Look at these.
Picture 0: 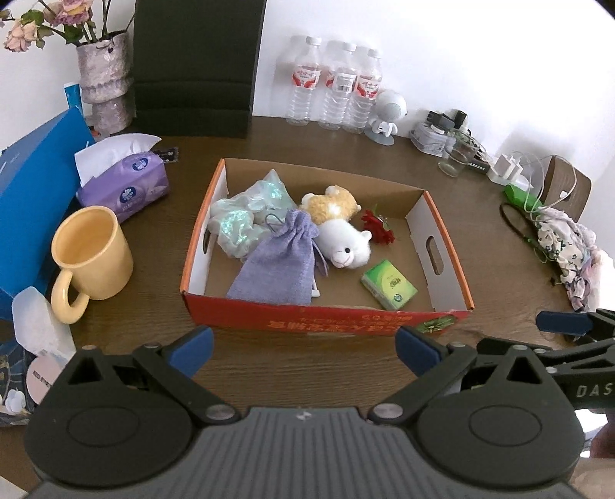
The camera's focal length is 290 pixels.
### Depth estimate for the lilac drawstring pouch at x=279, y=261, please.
33.7 centimeters.

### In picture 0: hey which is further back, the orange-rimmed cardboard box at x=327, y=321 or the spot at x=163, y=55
The spot at x=163, y=55.

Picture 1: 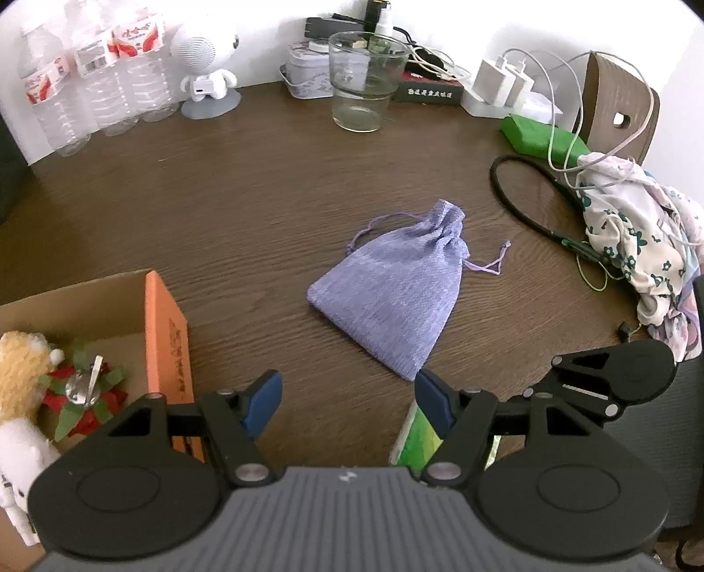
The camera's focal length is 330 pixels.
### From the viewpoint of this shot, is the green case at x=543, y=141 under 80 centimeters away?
Yes.

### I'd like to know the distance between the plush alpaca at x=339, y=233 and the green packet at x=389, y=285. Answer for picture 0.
9.5 centimeters.

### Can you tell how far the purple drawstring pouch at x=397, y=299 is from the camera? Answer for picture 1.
22.4 centimeters.

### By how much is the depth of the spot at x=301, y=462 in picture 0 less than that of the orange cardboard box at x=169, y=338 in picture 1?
12.7 centimeters.

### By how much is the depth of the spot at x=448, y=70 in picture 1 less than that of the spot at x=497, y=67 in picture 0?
12.4 centimeters.

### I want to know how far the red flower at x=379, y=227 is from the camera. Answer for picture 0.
40.8 centimeters.

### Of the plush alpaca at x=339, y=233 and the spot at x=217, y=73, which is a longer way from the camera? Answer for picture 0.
The spot at x=217, y=73.

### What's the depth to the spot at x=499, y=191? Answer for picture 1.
32.8 centimeters.

